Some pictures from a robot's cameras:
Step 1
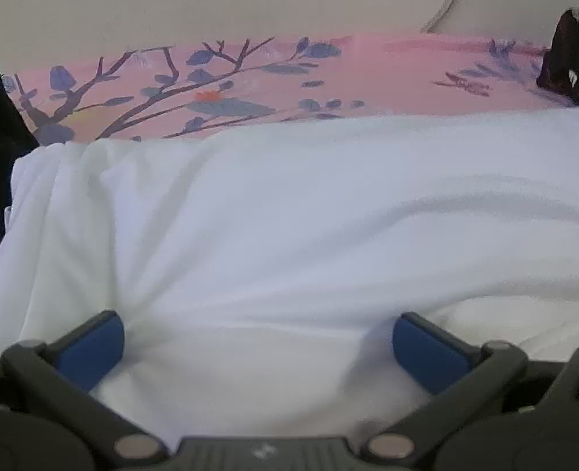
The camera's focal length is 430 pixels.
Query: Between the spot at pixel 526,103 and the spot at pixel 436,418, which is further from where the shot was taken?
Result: The spot at pixel 526,103.
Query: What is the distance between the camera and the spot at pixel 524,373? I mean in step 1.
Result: 0.085 metres.
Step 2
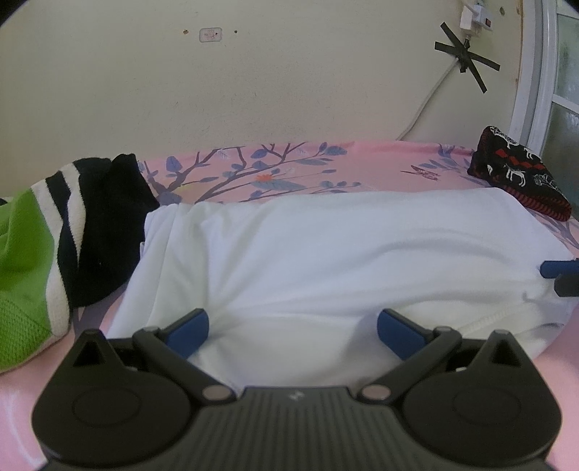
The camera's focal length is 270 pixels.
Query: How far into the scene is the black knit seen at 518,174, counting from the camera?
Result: 0.336 metres.
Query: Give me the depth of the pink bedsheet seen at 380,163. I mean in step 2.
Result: 0.423 metres.
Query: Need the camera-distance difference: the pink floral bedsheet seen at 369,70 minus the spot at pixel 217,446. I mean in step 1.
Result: 0.350 metres.
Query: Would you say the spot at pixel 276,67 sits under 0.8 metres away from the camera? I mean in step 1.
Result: Yes.
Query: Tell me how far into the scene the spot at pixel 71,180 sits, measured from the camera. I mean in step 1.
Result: 0.151 metres.
